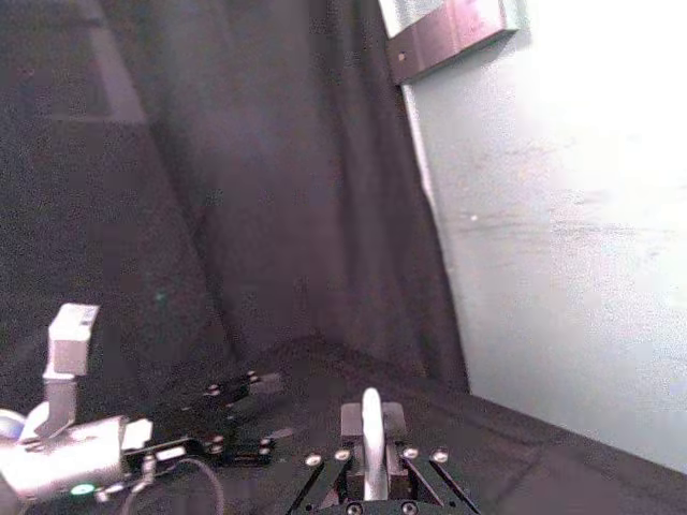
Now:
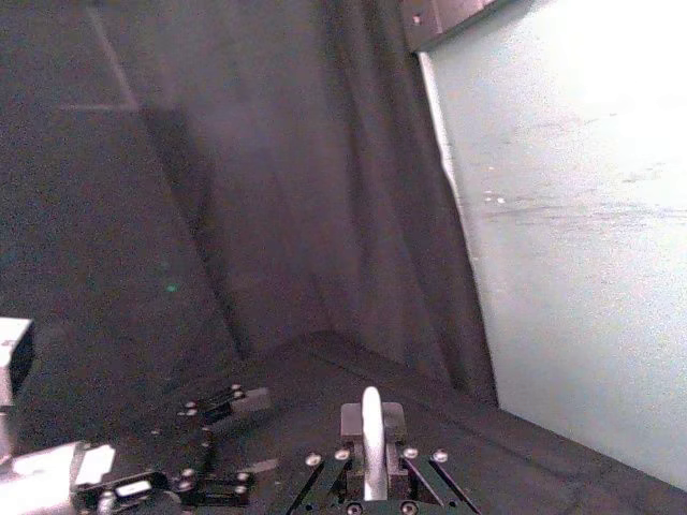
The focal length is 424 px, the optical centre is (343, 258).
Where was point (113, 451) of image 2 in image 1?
[150, 423]
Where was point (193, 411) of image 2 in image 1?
[216, 392]
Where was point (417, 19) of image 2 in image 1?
[401, 56]
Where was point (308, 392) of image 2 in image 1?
[303, 386]
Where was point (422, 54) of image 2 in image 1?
[405, 86]
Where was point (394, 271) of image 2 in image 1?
[377, 279]
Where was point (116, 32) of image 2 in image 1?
[129, 53]
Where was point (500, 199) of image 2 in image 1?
[473, 216]
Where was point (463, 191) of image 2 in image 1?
[440, 209]
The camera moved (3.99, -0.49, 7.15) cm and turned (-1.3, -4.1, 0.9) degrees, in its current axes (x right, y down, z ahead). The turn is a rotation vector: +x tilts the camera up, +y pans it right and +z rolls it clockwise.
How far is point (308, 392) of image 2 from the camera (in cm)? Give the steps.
In image 1: (303, 386)
Lens distortion: small
Without the rotation = (303, 386) rotated by (1.3, 4.1, -0.9) degrees = (336, 375)
Parallax in x = 336 - 308 = 28 px
Pixels from centre = 336 - 343 = -7 px
Depth = (focal length * move right - pixels from centre * move ahead) / parallax = (424 * 3.99 - (-7) * 7.15) / 28 = (1691.76 - (-50.05)) / 28 = 1741.81 / 28 = 62.2 cm
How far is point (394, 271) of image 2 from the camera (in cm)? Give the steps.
In image 1: (377, 279)
Lens distortion: small
Without the rotation = (377, 279) rotated by (1.3, 4.1, -0.9) degrees = (408, 269)
Parallax in x = 408 - 394 = 14 px
Pixels from centre = 408 - 343 = 65 px
Depth = (focal length * move right - pixels from centre * move ahead) / parallax = (424 * 3.99 - 65 * 7.15) / 14 = (1691.76 - 464.75) / 14 = 1227.01 / 14 = 87.6 cm
